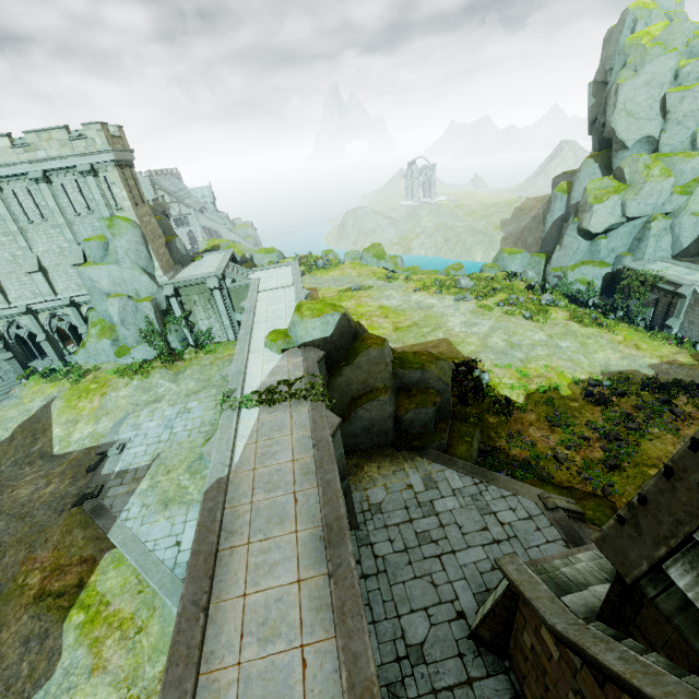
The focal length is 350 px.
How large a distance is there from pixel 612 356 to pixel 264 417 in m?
23.9

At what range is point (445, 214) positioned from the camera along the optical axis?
7512 cm

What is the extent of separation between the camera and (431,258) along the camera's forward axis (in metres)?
69.3

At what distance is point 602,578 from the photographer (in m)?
8.06

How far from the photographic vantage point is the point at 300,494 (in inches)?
416

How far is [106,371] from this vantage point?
87.7 ft

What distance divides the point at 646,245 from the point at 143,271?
131 feet

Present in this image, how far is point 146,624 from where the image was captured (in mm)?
13219

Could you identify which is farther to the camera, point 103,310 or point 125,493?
point 103,310

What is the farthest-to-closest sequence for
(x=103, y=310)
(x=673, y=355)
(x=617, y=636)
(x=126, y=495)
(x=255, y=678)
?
1. (x=103, y=310)
2. (x=673, y=355)
3. (x=126, y=495)
4. (x=255, y=678)
5. (x=617, y=636)

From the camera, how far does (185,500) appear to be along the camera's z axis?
1688 cm

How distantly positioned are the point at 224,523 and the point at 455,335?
70.0 feet

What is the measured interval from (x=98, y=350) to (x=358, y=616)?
96.3 ft

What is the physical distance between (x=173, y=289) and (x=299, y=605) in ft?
85.1

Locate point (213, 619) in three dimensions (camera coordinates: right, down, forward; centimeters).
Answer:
(-309, 614, 794)

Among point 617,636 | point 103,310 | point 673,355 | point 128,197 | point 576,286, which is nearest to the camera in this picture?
point 617,636

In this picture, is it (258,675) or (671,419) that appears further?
(671,419)

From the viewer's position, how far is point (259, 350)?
1897 centimetres

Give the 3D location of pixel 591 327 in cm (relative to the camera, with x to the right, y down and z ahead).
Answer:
(1804, -167, 2606)

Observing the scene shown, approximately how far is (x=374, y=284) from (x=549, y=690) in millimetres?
34421

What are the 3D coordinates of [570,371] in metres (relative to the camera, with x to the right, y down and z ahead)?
(14.53, 1.47, 22.97)

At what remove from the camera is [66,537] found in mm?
16734

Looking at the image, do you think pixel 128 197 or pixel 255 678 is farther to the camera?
pixel 128 197
